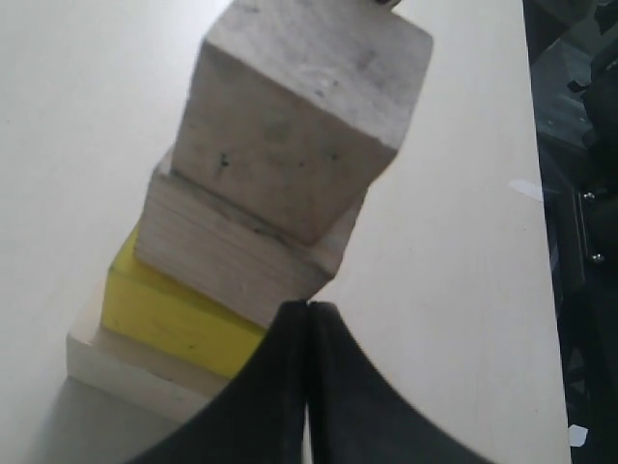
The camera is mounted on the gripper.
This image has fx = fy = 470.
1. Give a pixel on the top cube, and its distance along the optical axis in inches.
<300, 116>, 3.3 inches
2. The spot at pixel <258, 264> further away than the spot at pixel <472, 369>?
No
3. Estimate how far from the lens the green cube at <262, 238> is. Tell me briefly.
This image doesn't seem to have a green cube in it.
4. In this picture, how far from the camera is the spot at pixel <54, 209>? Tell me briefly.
The z-distance from the camera to the spot at pixel <54, 209> is 11.2 inches.
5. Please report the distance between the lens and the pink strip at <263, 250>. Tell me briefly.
This image doesn't seem to have a pink strip in it.
